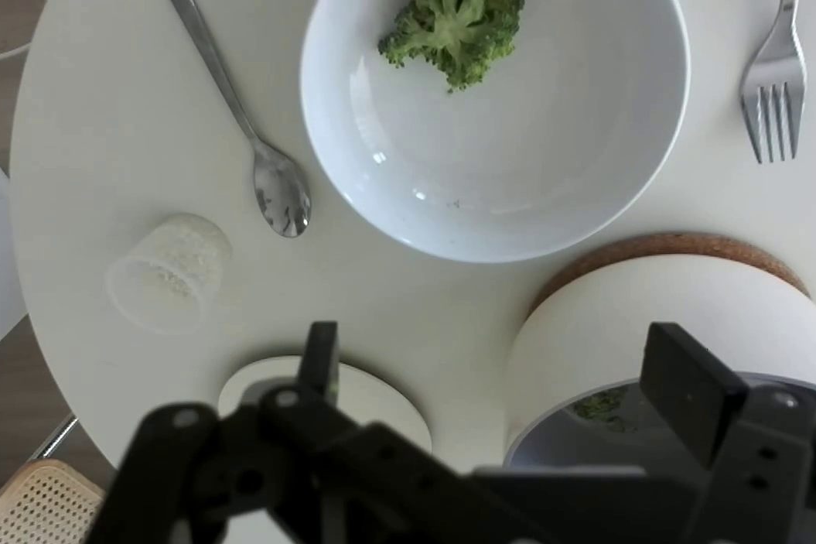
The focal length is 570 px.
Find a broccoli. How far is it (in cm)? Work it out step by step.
Location: (455, 32)
Opposite edges: (378, 46), (513, 46)
Size in the image = 513 − 378 = 135 px
True size ≈ 7.0 cm
Depth = focal length × true size / size in the image = 570 × 7.0 / 135 = 29.6 cm
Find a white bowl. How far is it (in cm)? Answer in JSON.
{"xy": [489, 171], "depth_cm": 34.1}
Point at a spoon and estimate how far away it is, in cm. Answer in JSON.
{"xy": [280, 180], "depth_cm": 37.3}
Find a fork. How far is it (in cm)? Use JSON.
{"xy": [771, 91], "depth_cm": 28.9}
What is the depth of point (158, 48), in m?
0.34
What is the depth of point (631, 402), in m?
0.42
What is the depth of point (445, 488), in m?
0.08
